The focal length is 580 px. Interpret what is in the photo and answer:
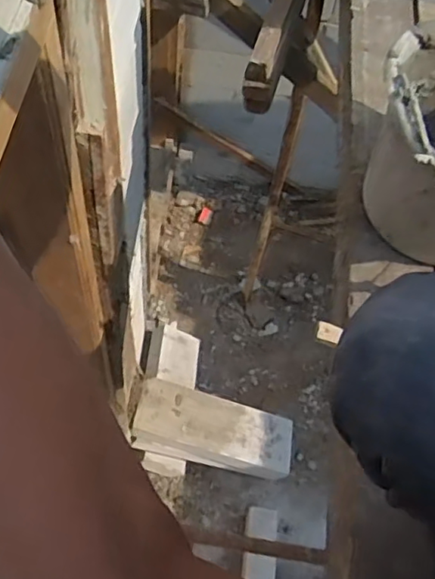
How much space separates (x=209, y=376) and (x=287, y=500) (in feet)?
2.061

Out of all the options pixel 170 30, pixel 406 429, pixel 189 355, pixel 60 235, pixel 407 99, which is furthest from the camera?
pixel 189 355

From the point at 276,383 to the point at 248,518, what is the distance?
68.6cm

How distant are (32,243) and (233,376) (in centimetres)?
201.2

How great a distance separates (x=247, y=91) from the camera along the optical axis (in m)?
1.178

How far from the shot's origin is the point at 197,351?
8.973 feet

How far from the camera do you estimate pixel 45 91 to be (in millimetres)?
627

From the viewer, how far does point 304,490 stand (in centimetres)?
251.9

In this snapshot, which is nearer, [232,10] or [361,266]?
[361,266]

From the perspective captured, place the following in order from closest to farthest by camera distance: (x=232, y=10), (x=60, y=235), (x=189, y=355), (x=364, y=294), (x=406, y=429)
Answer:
(x=406, y=429), (x=364, y=294), (x=60, y=235), (x=232, y=10), (x=189, y=355)

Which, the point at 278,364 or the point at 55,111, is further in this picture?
the point at 278,364

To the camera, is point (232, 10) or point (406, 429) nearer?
point (406, 429)

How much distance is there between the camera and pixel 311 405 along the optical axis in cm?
272.7

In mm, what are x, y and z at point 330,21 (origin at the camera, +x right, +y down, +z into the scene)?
(458, -1102, 2373)

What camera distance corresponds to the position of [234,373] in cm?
280.0

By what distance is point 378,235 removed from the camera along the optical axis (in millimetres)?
820

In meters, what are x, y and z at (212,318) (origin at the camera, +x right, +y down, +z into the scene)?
(-0.033, 0.139, 2.938)

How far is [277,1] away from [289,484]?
1.939 metres

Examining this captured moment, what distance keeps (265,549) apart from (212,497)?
189.9 centimetres

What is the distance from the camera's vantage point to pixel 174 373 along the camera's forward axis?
2.697 metres

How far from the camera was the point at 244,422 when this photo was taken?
226.1cm

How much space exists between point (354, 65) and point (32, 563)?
929 mm

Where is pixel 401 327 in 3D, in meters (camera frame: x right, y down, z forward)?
(0.090, 0.018, 0.303)
